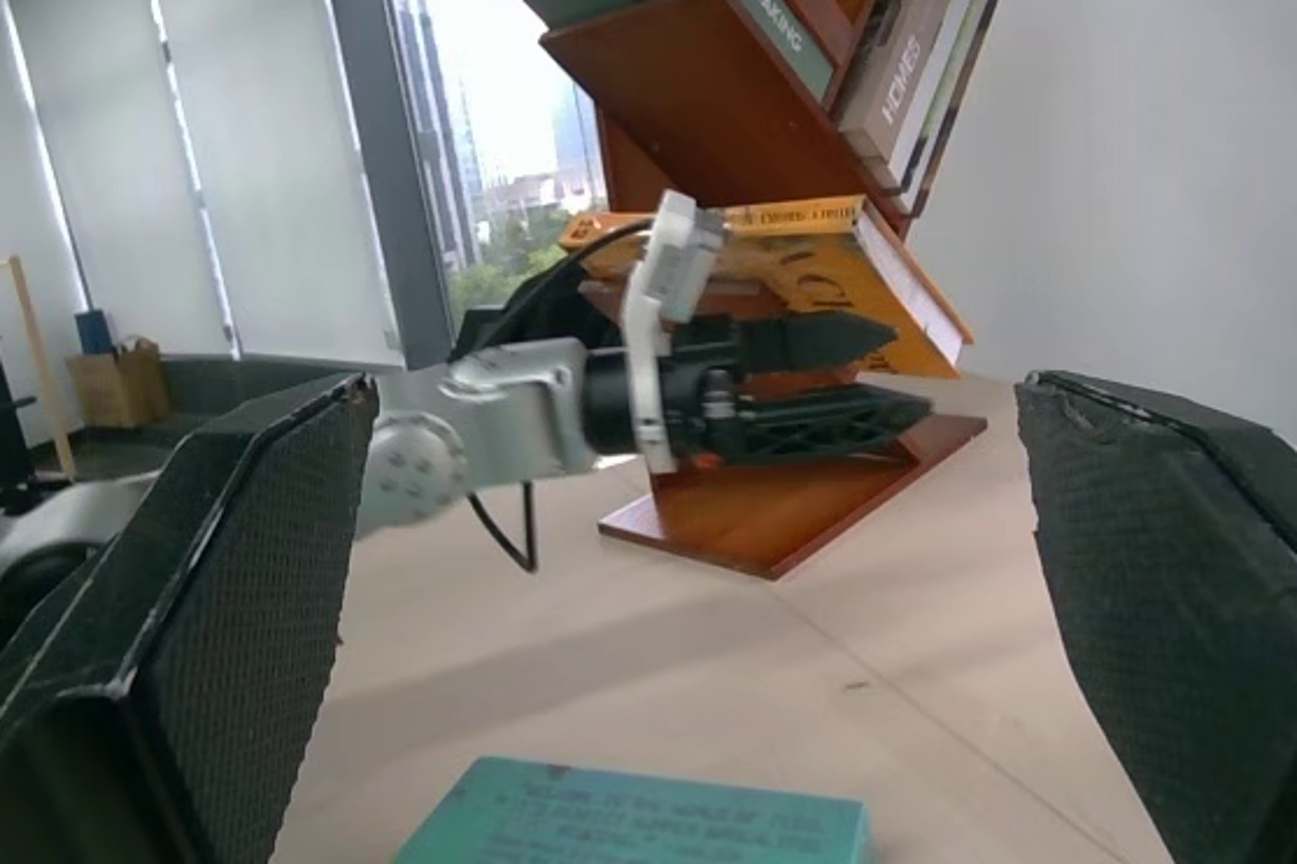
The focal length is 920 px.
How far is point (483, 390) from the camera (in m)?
0.389
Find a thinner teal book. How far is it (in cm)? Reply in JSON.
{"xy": [515, 811], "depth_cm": 31.7}
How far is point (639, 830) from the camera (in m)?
0.297
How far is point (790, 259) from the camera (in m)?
0.461
